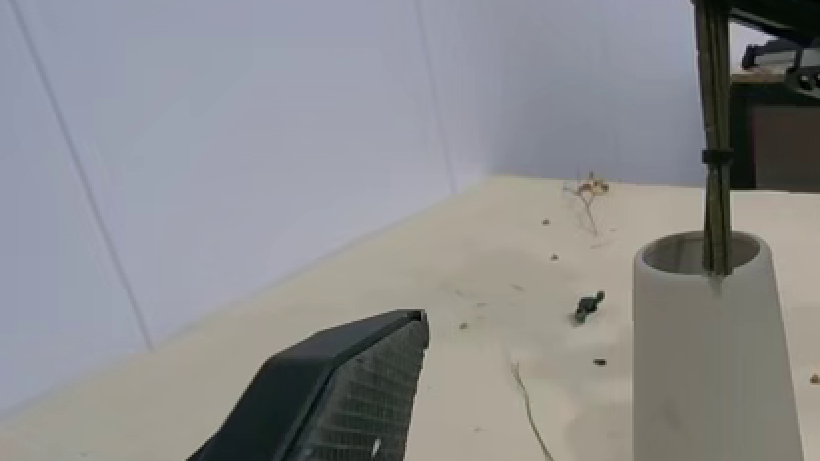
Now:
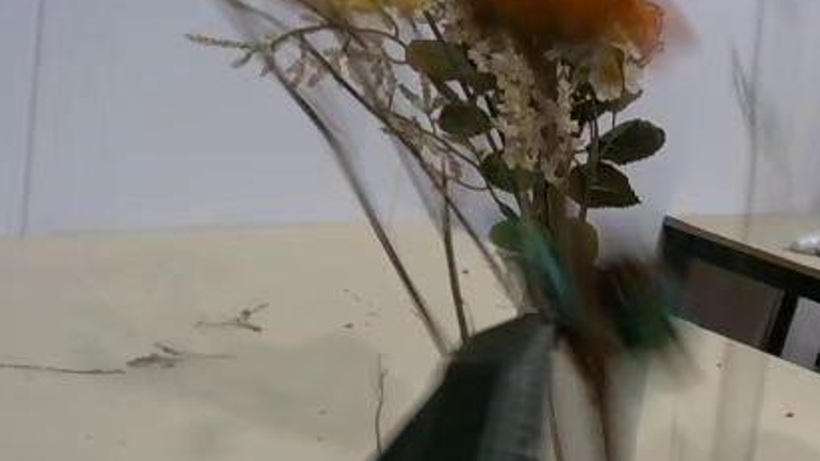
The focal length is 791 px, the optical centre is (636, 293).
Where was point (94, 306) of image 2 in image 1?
hidden
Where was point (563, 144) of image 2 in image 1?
moved
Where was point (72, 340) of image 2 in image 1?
out of view
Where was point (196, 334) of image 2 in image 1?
hidden
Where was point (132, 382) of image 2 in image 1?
out of view
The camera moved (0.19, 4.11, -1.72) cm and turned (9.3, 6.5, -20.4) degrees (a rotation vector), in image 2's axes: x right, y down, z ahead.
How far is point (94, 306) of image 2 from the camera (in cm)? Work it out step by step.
Match in image 1: hidden, so can't triangulate
Depth by eye ≈ 52.9 cm
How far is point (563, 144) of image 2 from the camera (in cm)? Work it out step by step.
Match in image 1: it moved, so can't triangulate
Depth by eye ≈ 16.4 cm
